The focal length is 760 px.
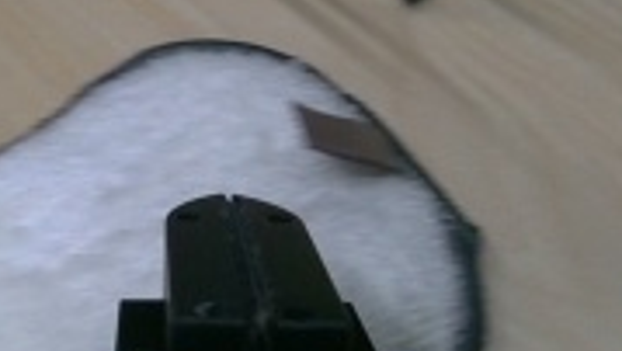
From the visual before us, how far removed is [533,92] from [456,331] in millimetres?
62

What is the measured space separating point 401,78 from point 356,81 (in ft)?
0.03

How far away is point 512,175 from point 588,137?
0.02 meters

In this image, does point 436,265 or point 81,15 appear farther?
point 81,15

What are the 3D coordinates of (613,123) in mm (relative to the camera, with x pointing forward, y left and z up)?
(177, -62, 11)

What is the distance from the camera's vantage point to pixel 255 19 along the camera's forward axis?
190 mm

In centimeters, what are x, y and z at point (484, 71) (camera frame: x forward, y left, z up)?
(18.4, -3.8, 2.3)

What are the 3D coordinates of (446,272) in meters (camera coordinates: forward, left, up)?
(0.152, -0.025, -0.019)

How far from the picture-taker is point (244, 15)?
0.19 m

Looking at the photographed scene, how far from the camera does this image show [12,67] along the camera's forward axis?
179 millimetres

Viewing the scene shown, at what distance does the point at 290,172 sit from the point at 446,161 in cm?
3.4

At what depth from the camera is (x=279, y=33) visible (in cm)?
18.8

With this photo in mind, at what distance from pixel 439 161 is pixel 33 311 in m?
0.09

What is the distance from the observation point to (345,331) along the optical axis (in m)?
0.08

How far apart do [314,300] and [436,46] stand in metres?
0.12

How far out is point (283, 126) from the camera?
0.551 ft

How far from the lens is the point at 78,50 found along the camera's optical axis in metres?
0.18

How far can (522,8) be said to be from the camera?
0.19 meters

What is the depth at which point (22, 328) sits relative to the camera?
135mm

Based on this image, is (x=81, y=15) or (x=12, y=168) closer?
(x=12, y=168)
